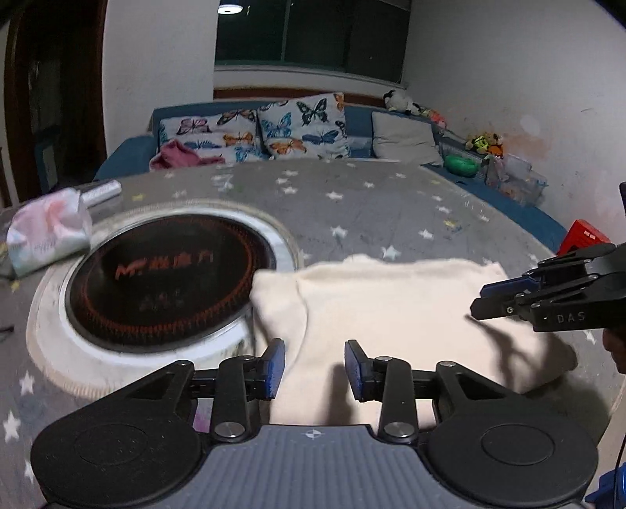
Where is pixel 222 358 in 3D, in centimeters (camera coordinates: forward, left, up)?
(19.6, 6.6, -6.0)

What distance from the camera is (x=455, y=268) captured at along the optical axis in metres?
0.274

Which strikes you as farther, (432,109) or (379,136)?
(432,109)

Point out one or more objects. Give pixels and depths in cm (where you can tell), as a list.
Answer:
- round black induction hob (164, 281): 25.7 cm
- cream garment (398, 309): 22.1 cm
- grey star-patterned table (351, 203): 43.3 cm
- tissue pack (47, 231)
- remote (101, 192): 38.1 cm
- blue sofa (244, 105): 160.5 cm

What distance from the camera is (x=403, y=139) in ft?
6.584

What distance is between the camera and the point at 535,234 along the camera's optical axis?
124.9cm

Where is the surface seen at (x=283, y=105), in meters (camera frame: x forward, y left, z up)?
(1.629, 0.197, 1.090)

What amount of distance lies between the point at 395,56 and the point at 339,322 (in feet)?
11.058

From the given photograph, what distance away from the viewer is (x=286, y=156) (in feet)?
5.527

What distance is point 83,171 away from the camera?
2.354 meters

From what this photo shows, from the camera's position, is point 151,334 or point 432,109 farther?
point 432,109

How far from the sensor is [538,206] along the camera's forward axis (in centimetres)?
163.4

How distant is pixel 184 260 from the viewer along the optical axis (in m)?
0.285

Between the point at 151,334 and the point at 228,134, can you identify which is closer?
the point at 151,334

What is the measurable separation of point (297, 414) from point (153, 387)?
0.084 metres

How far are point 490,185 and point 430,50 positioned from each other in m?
1.625

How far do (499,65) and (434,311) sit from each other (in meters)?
2.564

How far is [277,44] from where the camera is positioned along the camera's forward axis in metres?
2.010
